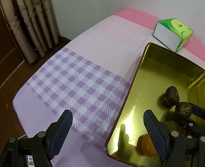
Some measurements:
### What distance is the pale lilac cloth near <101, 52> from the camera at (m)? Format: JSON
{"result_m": 0.266}

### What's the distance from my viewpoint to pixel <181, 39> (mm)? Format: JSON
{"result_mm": 232}

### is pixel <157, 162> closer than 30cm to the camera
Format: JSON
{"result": true}

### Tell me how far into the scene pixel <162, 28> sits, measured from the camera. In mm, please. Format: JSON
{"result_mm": 266}

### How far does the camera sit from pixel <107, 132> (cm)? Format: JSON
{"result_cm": 17.3}

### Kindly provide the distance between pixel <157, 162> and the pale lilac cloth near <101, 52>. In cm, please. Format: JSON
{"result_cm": 26.4}

